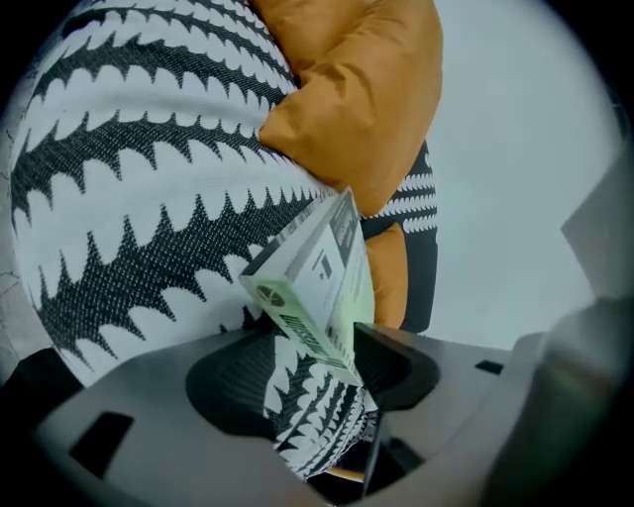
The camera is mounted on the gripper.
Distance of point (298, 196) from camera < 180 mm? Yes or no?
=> yes
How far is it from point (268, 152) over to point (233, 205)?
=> roughly 62 mm
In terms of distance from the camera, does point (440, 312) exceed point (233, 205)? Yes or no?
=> yes
